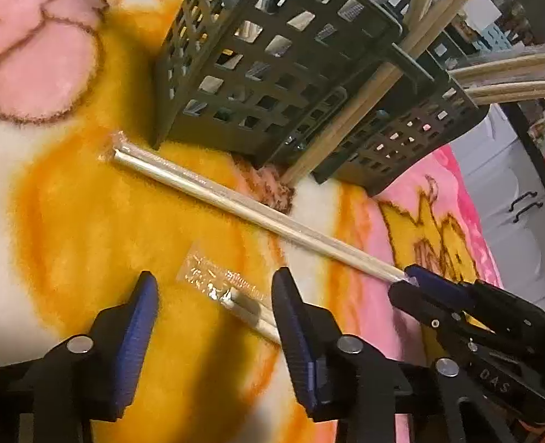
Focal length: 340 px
[request] Tell me if pixel [66, 59] is nearer to the camera than 8.1 centimeters. True or false?
[reply] False.
[request] What's the 3D distance pixel [429, 305] to pixel [140, 50] in cm?
[reply] Approx. 23.3 centimeters.
[request] If you measured straight from pixel [66, 59] to pixel [169, 247] with a ruler, what would you get in cm?
[reply] Approx. 11.1 centimeters.
[request] What distance separates pixel [73, 269] from pixel [246, 406] in cm?
[reply] Approx. 8.4 centimeters.
[request] I'd like to know which is nearer the camera: pixel [246, 406] or pixel [140, 50].
[reply] Pixel [246, 406].
[request] What's the difference between how far pixel [429, 305] is and how far pixel [29, 162] is from the camera in cm?
[reply] Approx. 8.7 centimeters.
